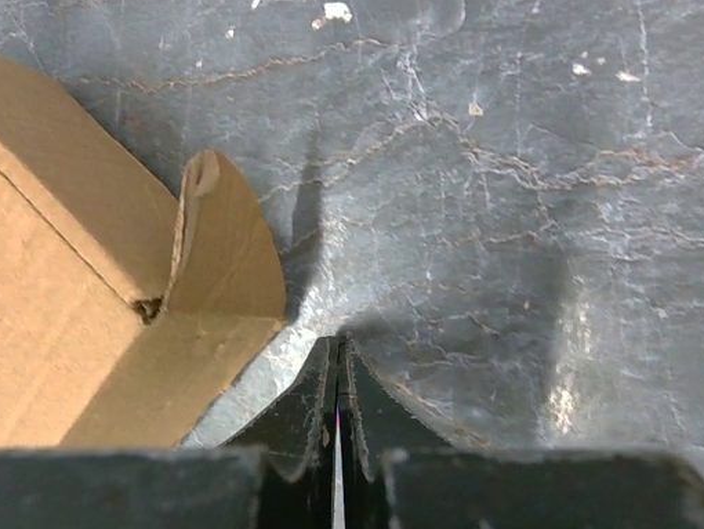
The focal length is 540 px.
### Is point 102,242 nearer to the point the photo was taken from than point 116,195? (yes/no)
yes

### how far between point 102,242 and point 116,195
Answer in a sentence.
My estimate is 2.6 centimeters.

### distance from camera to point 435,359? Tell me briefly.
About 14.6 centimeters.

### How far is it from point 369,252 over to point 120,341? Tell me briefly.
Best guess: 6.8 centimeters.

